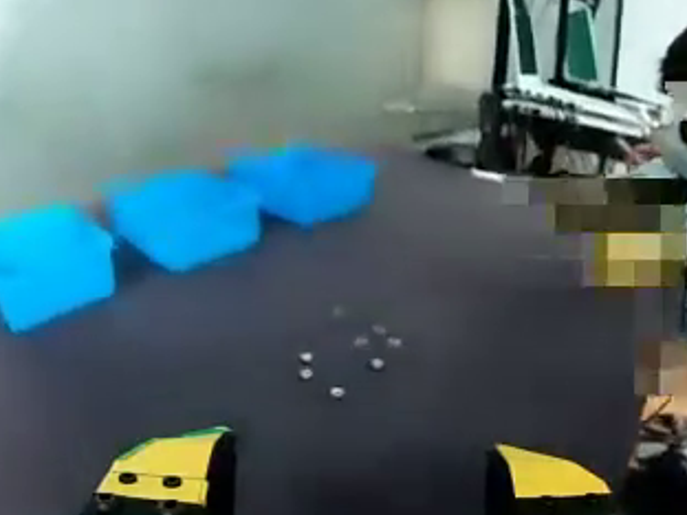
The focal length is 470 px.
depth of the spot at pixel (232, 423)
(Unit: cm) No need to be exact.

26 cm

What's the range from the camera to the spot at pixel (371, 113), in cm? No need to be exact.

107 cm

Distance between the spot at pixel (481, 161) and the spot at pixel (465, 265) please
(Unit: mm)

428 mm

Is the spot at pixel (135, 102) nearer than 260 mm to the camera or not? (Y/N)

N

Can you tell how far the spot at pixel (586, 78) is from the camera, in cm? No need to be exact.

130 cm

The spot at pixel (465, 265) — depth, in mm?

458 mm

